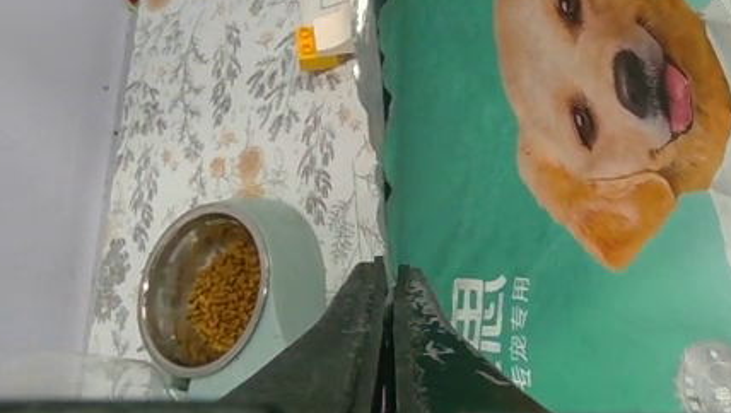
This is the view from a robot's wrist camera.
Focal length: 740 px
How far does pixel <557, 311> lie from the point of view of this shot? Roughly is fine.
19cm
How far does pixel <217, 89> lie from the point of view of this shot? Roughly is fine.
70cm
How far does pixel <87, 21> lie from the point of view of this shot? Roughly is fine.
78cm
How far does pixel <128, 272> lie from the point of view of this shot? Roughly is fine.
70cm
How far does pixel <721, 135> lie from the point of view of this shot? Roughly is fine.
25cm
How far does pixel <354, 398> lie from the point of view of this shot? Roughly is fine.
8cm
